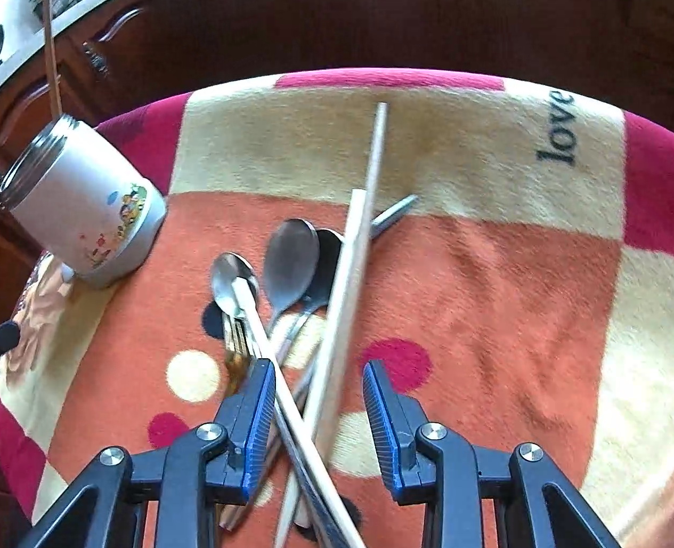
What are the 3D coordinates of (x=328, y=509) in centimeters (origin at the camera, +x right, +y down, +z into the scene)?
(-0.2, 9.9, 11.3)

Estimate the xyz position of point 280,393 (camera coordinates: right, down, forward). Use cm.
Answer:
(-2.6, 5.6, 14.6)

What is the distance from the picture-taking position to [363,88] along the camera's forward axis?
0.626ft

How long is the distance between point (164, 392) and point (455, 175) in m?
0.22

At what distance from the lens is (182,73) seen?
842 mm

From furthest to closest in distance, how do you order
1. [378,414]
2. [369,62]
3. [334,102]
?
[369,62]
[334,102]
[378,414]

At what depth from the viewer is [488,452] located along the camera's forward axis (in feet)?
0.24

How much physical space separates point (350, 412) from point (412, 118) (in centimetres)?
17.0

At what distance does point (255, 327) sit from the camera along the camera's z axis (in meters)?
0.17

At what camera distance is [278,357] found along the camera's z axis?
167mm

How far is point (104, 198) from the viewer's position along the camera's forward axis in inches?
7.40

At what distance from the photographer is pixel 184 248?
226 mm

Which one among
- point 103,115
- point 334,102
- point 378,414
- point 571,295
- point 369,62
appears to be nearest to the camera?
point 378,414

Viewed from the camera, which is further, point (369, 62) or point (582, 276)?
point (369, 62)

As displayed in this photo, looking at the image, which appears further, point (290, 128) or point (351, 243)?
point (290, 128)

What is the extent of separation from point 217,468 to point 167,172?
0.27 meters

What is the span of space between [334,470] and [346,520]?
2.9 cm

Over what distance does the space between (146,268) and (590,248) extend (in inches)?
11.95

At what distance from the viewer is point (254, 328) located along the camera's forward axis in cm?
17.0

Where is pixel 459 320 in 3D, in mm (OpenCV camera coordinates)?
(62, 23, 156)

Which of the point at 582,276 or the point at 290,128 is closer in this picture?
the point at 582,276

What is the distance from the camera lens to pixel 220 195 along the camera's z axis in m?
0.23

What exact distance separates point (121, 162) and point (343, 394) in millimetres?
233
